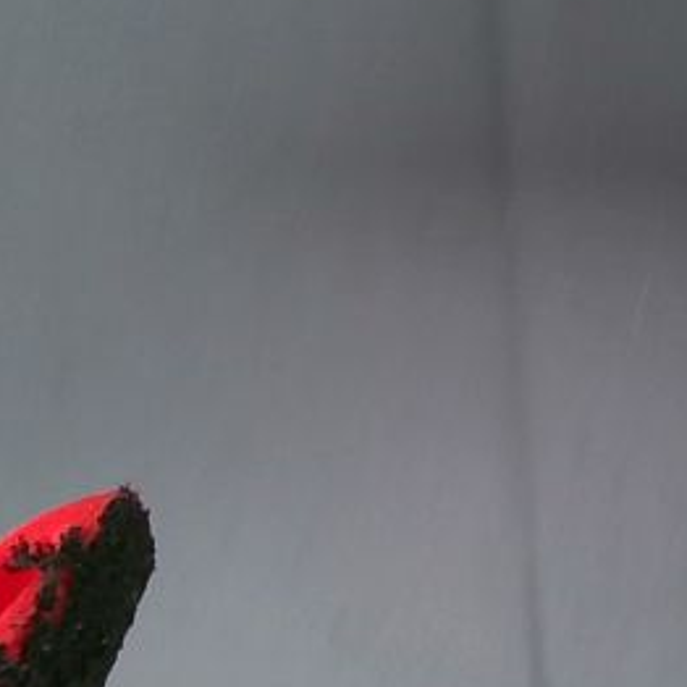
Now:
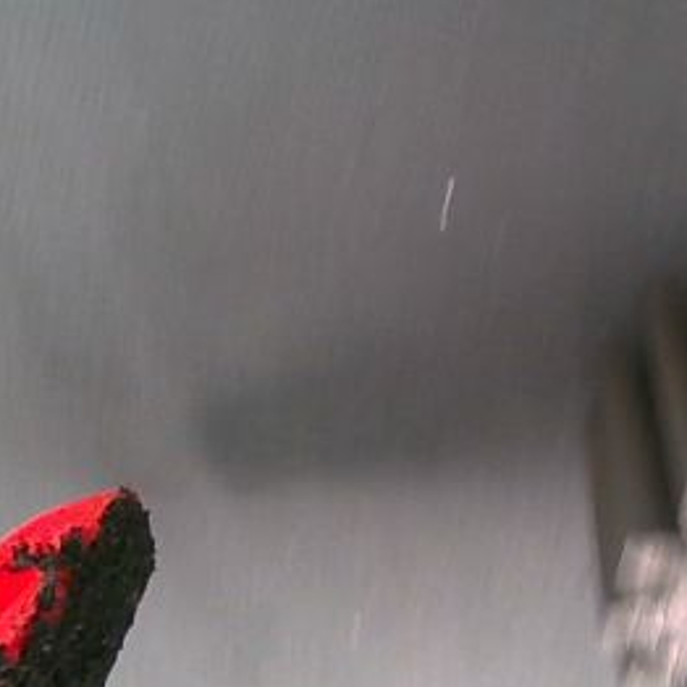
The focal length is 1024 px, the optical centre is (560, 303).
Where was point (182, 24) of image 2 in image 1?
out of view
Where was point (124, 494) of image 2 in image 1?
on the gripper
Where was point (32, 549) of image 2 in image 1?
on the gripper
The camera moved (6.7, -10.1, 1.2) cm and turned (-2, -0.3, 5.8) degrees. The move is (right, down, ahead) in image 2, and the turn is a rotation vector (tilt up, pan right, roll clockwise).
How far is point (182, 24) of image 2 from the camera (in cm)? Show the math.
Match in image 1: out of view, so can't triangulate
Estimated depth: about 7.7 cm
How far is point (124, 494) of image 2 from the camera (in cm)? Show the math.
Match in image 1: it moves with the camera, so can't triangulate
Estimated depth: about 8.7 cm
